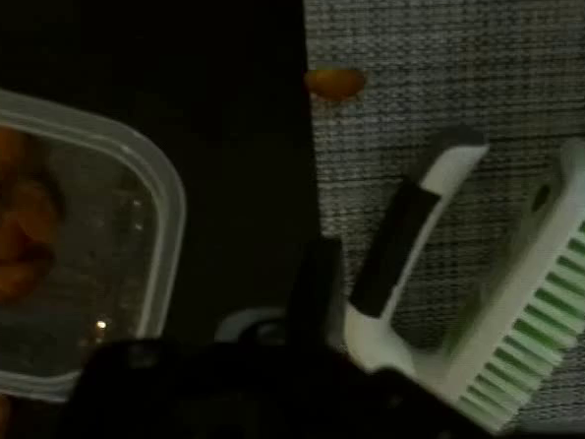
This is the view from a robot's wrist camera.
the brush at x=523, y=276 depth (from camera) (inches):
7.9
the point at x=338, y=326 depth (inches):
5.8
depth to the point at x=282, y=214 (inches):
9.3
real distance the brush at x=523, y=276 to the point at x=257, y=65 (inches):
3.9
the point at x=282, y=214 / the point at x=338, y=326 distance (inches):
3.6
